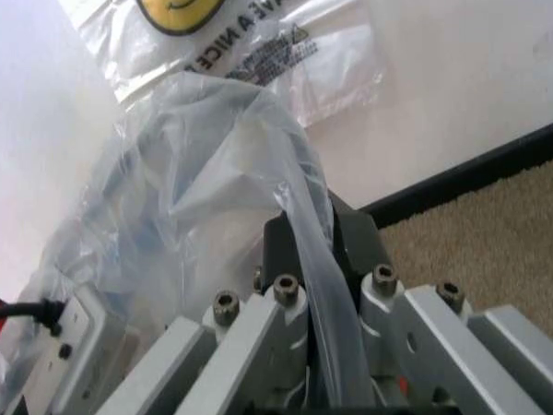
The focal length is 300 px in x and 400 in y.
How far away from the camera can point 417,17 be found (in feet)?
1.12

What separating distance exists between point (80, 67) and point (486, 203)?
605mm

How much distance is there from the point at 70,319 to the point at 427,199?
490 millimetres

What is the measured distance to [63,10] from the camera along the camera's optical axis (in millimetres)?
356

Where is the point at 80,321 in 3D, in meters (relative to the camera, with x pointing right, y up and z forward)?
(-0.099, -0.043, 0.151)

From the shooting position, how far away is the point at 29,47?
38.4cm

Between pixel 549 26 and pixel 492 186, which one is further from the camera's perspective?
pixel 492 186

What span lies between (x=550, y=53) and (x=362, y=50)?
0.24m

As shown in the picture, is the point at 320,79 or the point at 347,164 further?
the point at 347,164

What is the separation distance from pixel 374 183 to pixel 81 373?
430mm

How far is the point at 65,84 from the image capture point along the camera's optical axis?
41.0 cm

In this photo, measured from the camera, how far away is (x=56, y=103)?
1.398 ft

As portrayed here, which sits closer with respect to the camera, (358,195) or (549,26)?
(549,26)

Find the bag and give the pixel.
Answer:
(198, 214)

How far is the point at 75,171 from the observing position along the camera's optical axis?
0.49 m

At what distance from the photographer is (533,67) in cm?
36.7

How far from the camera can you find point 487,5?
33.2 cm

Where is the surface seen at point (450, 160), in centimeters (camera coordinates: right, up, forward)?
(26.4, 5.4, 44.8)
